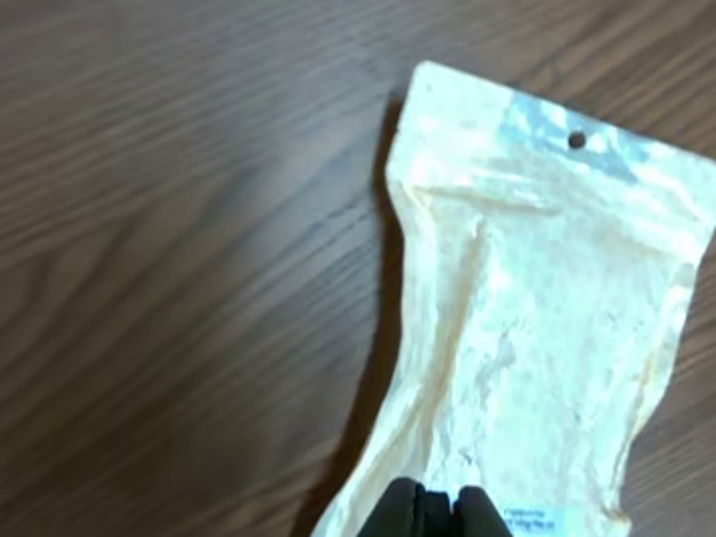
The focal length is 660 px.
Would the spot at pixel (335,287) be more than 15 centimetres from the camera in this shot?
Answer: Yes.
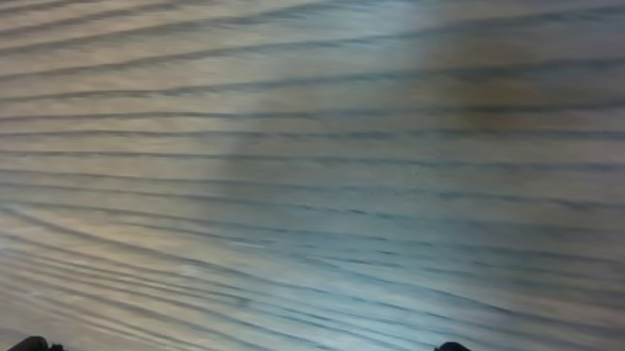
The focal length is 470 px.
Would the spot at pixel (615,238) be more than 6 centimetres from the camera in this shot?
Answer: Yes.
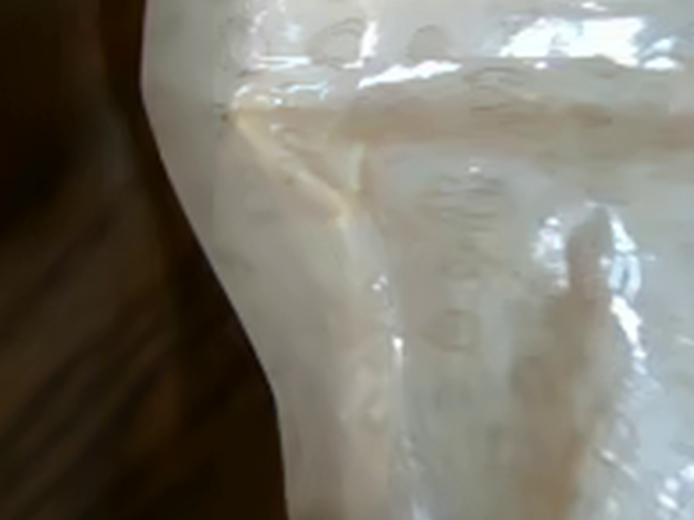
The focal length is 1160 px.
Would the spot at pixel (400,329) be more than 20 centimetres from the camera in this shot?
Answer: No.
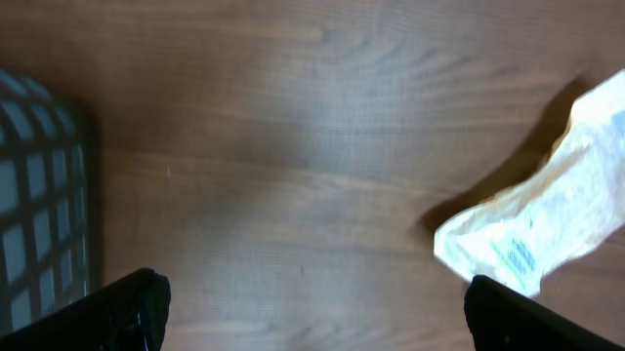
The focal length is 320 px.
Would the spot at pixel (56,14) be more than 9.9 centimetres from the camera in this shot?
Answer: Yes.
